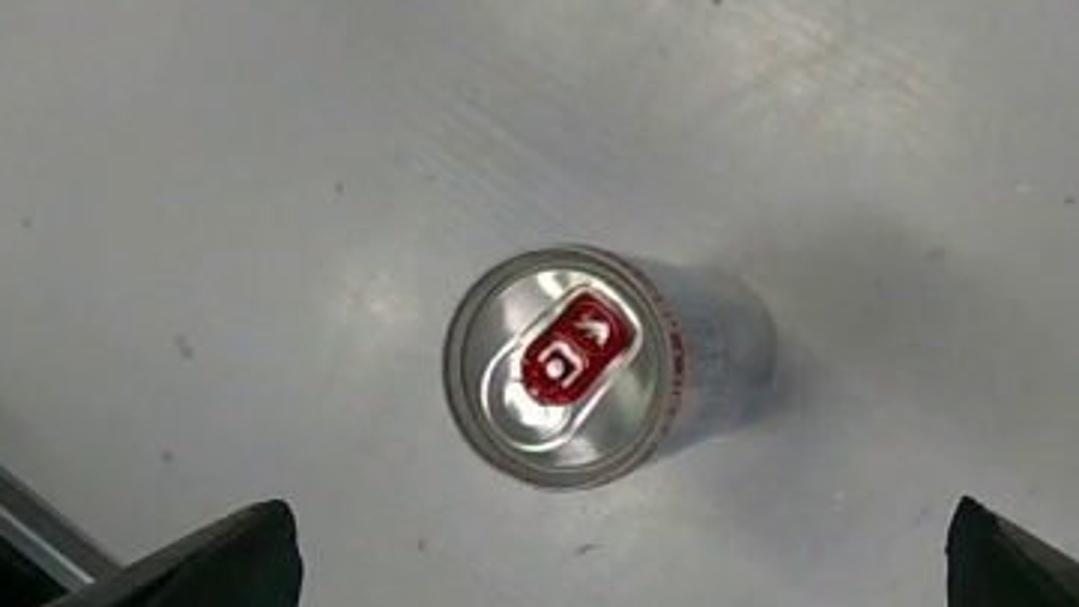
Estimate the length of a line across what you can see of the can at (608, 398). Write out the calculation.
Physical size ≈ 4.8 cm
Opposite edges: (608, 252), (608, 482)
Size in the image = 482 - 252 = 230 px
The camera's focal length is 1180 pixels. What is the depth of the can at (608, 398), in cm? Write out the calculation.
Distance from the camera = focal length · physical size / size in the image = 1180 · 4.8 / 230 = 24.6 cm
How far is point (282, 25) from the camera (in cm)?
40.6
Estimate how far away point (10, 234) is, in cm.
44.1
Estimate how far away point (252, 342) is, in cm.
41.6
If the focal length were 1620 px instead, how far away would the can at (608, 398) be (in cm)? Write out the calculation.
Distance from the camera = focal length · physical size / size in the image = 1620 · 4.8 / 230 = 33.8 cm
